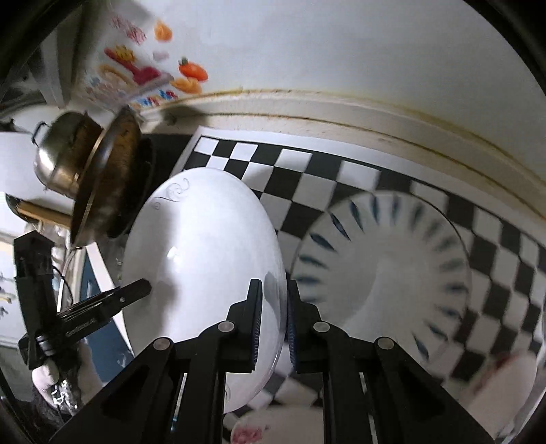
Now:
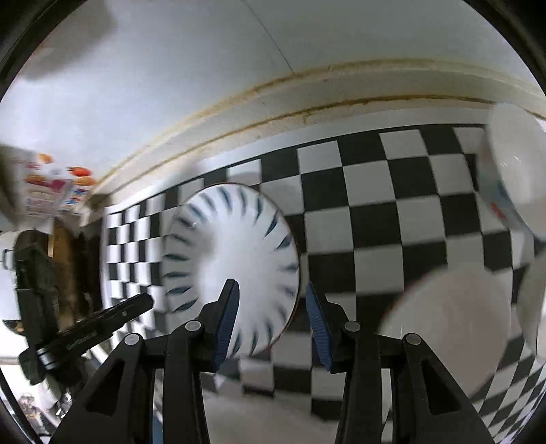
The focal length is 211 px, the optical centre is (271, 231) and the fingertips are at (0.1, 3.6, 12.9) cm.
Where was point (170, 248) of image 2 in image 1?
[322, 229]
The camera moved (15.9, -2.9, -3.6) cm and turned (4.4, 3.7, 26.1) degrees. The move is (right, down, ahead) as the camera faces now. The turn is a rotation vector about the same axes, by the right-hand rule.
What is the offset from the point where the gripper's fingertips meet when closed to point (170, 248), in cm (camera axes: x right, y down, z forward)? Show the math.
In image 1: (322, 229)
Lens distortion: small
Without the rotation = (322, 229) rotated by (-4.4, -3.7, -26.1) degrees = (306, 226)
Shift in x = 306 - 170 = 136 px
Pixels from centre = 306 - 271 = 35 px
Depth = (focal length * move right - pixels from centre * move ahead) / shift = (211 * 15.9 - 35 * (-3.6)) / 136 = (3354.9 - (-126)) / 136 = 3480.9 / 136 = 25.6 cm
Right of the camera ≈ -13.5 cm
Down from the camera ≈ 2.2 cm
From the fingertips = (right, down, depth) - fingertips = (-13.5, 2.2, 25.6) - (0.1, 3.6, 12.9) = (-13.6, -1.4, 12.7) cm
Between the fingers? no
